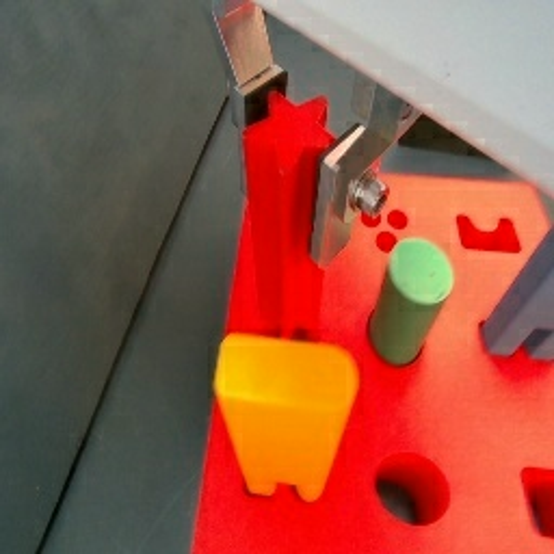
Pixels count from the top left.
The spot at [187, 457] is 0.0 inches above the table.
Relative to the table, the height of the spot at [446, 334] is 2.0 inches.
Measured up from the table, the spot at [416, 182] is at 2.0 inches.
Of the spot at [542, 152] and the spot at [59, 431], the spot at [542, 152] is higher.
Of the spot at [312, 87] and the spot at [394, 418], the spot at [312, 87] is lower.
